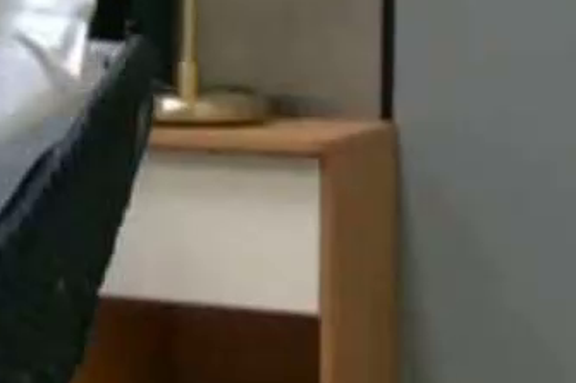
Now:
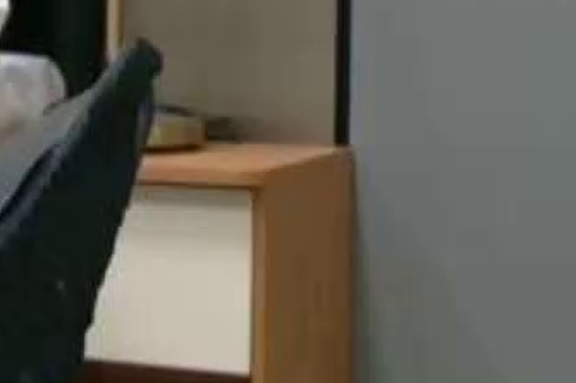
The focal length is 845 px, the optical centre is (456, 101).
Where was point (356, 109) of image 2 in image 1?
[400, 88]
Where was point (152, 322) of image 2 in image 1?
[233, 271]
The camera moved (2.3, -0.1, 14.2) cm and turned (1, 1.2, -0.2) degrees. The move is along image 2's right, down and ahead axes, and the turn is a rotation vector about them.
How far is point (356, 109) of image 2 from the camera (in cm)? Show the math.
Match in image 1: (400, 88)
Lens distortion: small
Without the rotation = (400, 88) rotated by (-1, -1.2, 0.2) degrees = (382, 103)
Disparity in x = 382 - 356 = 26 px
Pixels from centre = 382 - 456 = -74 px
Depth = (focal length * move right - pixels from centre * move ahead) / disparity = (845 * 2.3 - (-74) * 14.2) / 26 = (1943.5 - (-1050.8)) / 26 = 2994.3 / 26 = 115.2 cm
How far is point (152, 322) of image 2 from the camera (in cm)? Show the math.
Match in image 1: (233, 271)
Lens distortion: small, but non-square pixels can throw off triangulation
Estimated depth: about 86.8 cm
